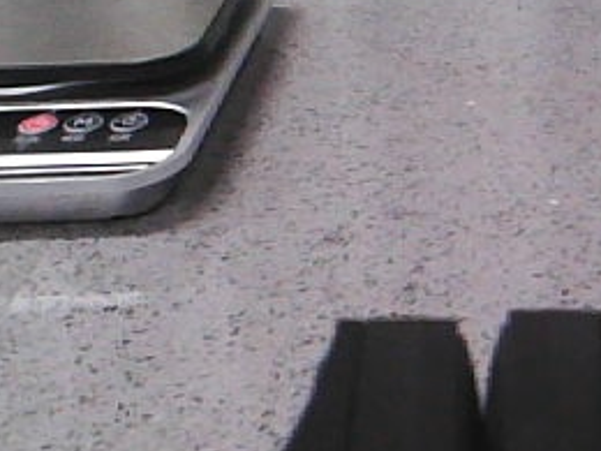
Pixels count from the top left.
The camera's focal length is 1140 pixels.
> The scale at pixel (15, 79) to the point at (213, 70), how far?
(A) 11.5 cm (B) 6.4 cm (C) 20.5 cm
(B) 6.4 cm
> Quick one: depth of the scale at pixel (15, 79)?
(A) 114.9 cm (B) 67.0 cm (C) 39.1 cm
(C) 39.1 cm
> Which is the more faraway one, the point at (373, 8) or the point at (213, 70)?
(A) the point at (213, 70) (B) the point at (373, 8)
(B) the point at (373, 8)
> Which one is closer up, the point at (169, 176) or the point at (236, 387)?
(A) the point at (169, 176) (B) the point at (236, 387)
(B) the point at (236, 387)
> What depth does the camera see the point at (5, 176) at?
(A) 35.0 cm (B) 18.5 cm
(A) 35.0 cm
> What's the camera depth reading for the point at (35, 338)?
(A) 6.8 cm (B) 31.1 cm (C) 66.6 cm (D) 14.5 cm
(B) 31.1 cm
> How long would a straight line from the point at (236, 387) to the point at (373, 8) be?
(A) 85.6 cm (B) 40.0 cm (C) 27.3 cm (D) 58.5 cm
(C) 27.3 cm
